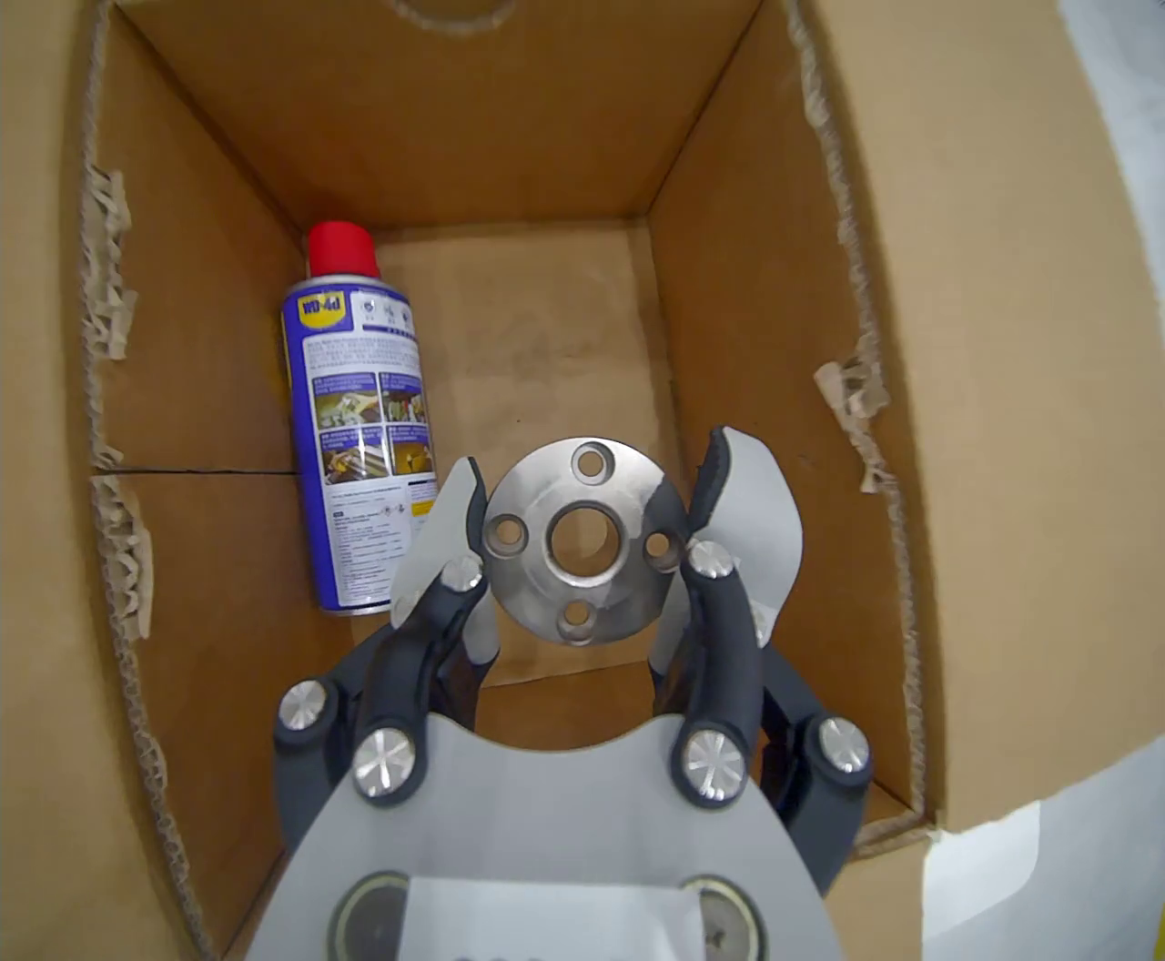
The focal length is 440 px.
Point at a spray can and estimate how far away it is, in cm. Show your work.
Position in the image: (359, 440)
Opposite edges: (333, 222), (385, 609)
Span in pixels = √((385 - 333)² + (609 - 222)²) = 390 px
True span ≈ 19.1 cm
Distance from the camera = focal length · true span / span in pixels = 440 · 19.1 / 390 = 21.5 cm
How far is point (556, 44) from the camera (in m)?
0.156
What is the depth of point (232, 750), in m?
0.137
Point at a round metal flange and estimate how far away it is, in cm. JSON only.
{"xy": [584, 541], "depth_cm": 27.0}
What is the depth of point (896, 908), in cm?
12.3
